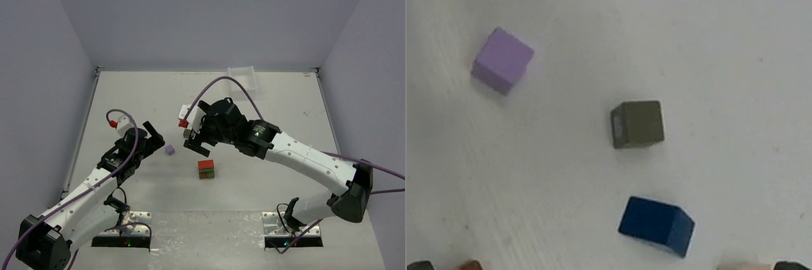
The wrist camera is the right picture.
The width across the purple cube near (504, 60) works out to 32 mm.
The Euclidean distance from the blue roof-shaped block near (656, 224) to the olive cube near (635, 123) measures 73 mm.
